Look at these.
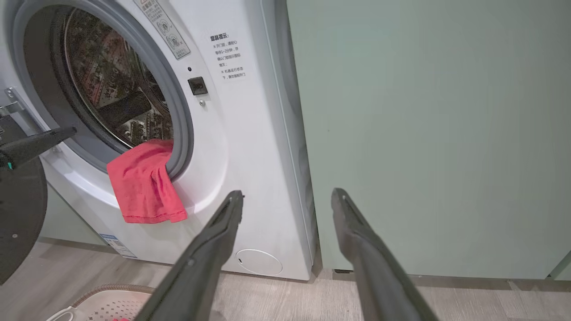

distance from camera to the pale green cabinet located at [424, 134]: 25.6cm
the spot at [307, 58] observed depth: 23.3cm
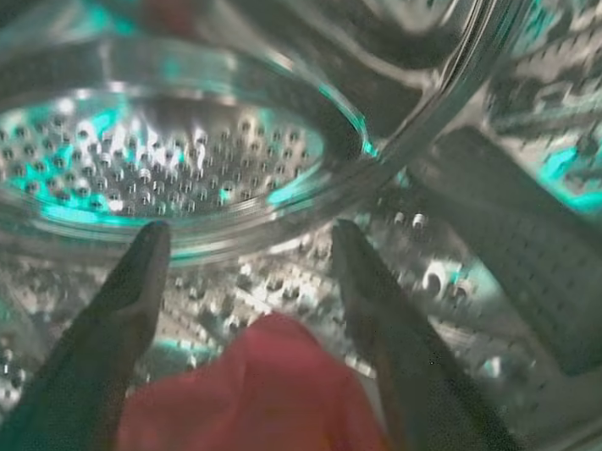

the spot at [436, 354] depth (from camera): 7.0cm
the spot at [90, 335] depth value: 7.1cm
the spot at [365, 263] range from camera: 8.9cm
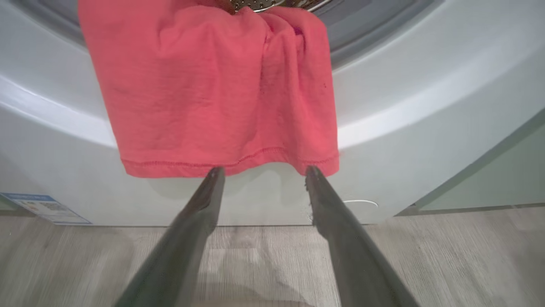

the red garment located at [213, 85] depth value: 14.7cm
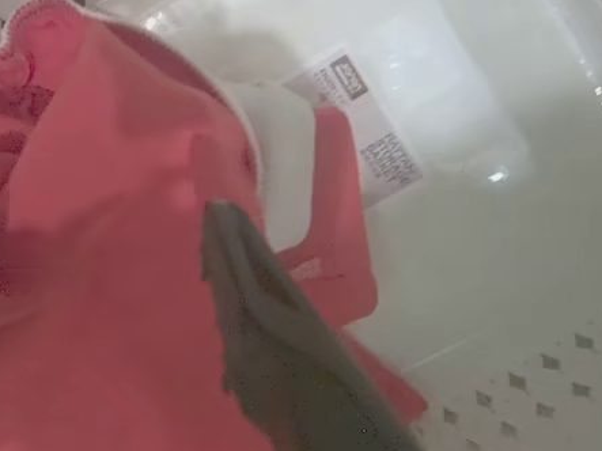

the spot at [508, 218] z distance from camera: 27.7cm
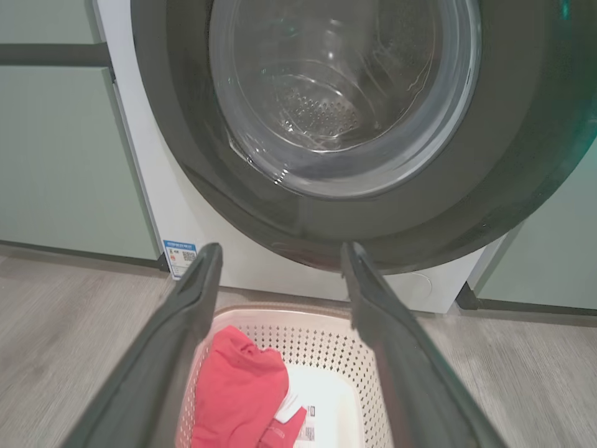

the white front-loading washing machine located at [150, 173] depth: 50.7cm
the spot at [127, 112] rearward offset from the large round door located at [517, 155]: 8.4cm
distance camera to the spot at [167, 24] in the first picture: 25.3cm
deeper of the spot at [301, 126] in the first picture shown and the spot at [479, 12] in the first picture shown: The spot at [301, 126] in the first picture shown
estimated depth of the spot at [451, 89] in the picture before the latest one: 26.9cm
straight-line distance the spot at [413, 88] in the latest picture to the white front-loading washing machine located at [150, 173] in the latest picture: 42.6cm
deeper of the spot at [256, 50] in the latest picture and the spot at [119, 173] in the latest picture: The spot at [119, 173] in the latest picture
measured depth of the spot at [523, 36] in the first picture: 18.5cm
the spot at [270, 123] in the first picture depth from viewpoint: 28.1cm
